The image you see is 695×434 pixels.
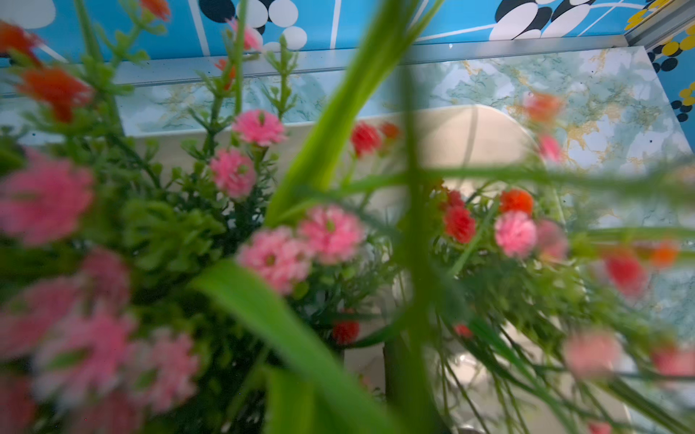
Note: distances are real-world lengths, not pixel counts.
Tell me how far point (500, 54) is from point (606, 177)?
18.9 cm

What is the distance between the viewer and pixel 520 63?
29.8 cm

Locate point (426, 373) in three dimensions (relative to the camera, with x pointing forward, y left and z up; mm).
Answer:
(71, -19, -46)

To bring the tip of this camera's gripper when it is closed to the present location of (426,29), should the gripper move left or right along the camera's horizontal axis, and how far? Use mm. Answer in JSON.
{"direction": "right", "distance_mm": 74}

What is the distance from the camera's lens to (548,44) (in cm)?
33.2

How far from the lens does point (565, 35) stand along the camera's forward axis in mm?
352

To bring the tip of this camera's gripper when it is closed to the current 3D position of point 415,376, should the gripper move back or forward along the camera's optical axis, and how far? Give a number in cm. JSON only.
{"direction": "back", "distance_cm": 2.7}

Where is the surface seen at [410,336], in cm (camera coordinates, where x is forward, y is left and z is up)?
(7.1, -1.5, -3.6)

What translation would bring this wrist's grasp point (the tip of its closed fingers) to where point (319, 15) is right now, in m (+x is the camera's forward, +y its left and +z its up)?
(0.127, 0.037, 0.212)

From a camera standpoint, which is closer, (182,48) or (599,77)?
(182,48)

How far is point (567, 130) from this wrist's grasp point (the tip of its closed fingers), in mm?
347

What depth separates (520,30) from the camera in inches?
12.48

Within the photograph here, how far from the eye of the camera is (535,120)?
28.4cm

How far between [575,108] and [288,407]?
1.352 feet

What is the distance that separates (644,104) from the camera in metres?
0.343

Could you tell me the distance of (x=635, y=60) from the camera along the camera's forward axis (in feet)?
1.184

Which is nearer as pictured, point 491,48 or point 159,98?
point 159,98

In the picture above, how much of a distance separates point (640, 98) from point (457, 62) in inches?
11.80

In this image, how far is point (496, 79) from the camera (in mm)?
283

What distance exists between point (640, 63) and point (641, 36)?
0.066m

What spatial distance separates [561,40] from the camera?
1.117 feet

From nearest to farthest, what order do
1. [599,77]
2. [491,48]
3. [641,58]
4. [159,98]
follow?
[159,98] → [491,48] → [599,77] → [641,58]

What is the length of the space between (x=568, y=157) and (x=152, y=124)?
421 millimetres

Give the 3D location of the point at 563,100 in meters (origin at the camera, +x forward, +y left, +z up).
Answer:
(0.303, -0.256, 0.122)

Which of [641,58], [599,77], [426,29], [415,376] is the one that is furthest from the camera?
[641,58]

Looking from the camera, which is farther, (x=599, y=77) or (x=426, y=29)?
(x=599, y=77)

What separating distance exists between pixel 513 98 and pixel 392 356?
289mm
